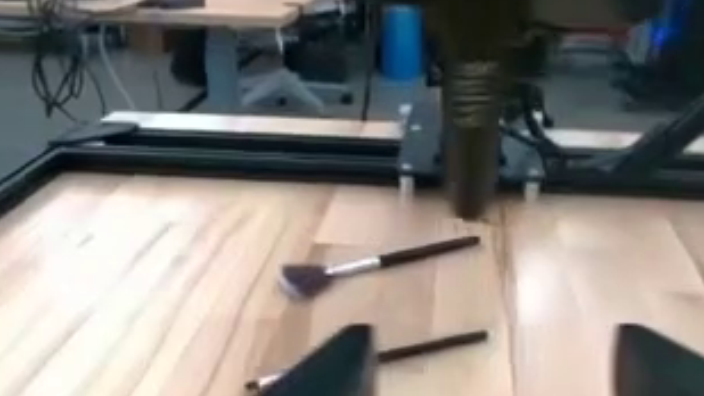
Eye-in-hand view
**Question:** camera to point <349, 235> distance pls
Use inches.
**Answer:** Its depth is about 22.5 inches.

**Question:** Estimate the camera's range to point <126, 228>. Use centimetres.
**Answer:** About 59.2 centimetres from the camera.

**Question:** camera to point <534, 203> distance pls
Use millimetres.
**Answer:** I'd estimate 625 millimetres.

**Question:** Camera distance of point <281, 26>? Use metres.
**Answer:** 1.881 metres or so.

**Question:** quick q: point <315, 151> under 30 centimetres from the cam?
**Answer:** no

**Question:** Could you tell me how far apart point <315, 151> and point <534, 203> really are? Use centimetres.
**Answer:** It comes to 21.7 centimetres.

